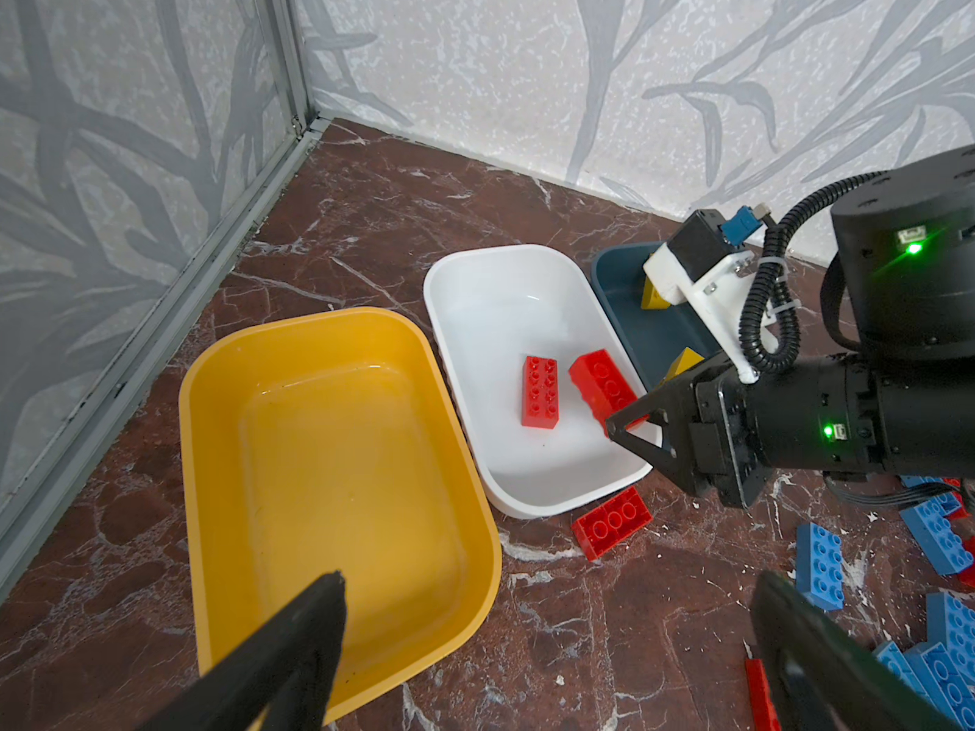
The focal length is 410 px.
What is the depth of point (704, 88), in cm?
53.3
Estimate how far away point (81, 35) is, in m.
0.302
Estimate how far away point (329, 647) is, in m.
0.088
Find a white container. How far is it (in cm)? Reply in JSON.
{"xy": [511, 303], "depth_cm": 46.1}
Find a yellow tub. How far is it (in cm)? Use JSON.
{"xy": [333, 476], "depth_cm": 32.5}
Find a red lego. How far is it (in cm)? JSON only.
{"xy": [621, 516], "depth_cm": 35.4}
